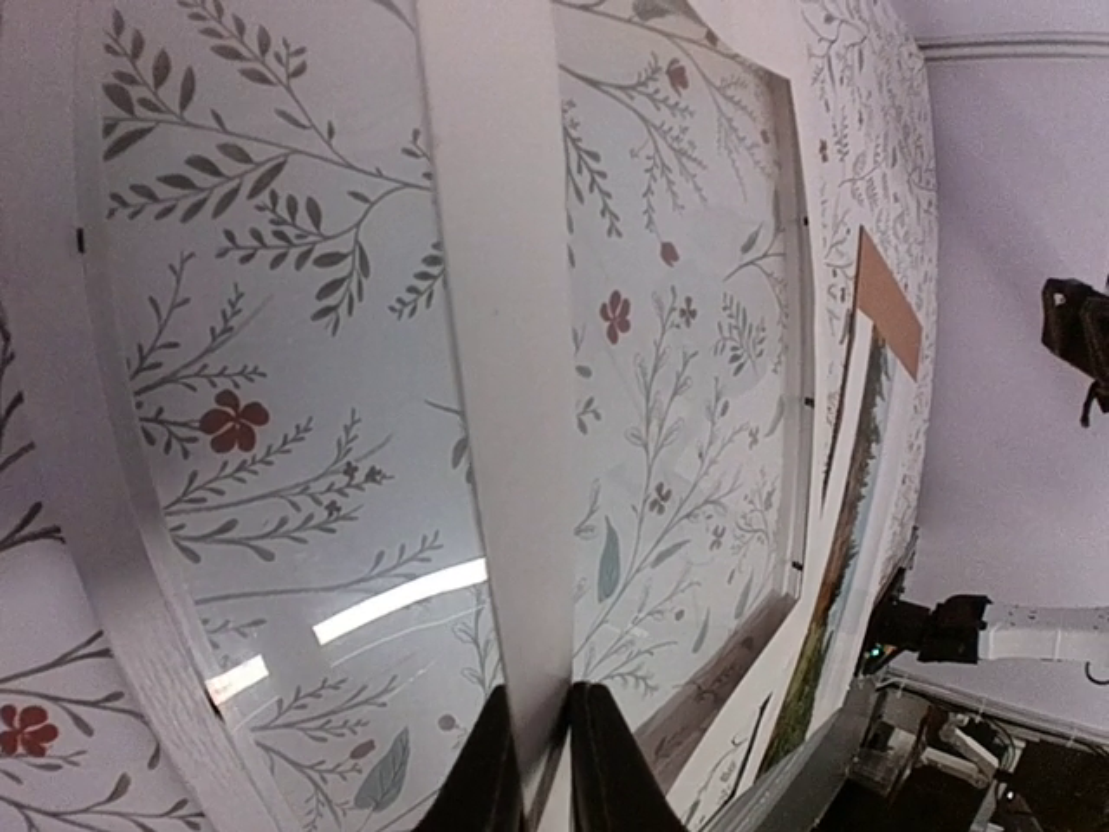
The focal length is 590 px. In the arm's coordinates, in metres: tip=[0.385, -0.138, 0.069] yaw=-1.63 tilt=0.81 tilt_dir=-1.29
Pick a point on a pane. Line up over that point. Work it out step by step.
Pane: pixel (271, 207)
Where the gripper would land: (360, 573)
Offset right in the picture ≈ -0.016 m
Offset up in the picture ≈ 0.090 m
Picture right, in the arm's axes = (cos(yaw), sin(yaw)) = (cos(-1.63), sin(-1.63)) = (-0.059, -0.998)
Picture up, in the arm's axes = (-sin(yaw), cos(yaw)) = (0.998, -0.059)
Move = offset right × picture right + offset up × picture up = -0.016 × (-0.059, -0.998) + 0.090 × (0.998, -0.059) = (0.091, 0.011) m
New position = tip + move = (0.385, -0.138) + (0.091, 0.011) = (0.476, -0.127) m
Distance to move = √(0.091² + 0.011²) = 0.092 m
Lined up already (within 0.02 m)? 0.092 ≥ 0.02, so no
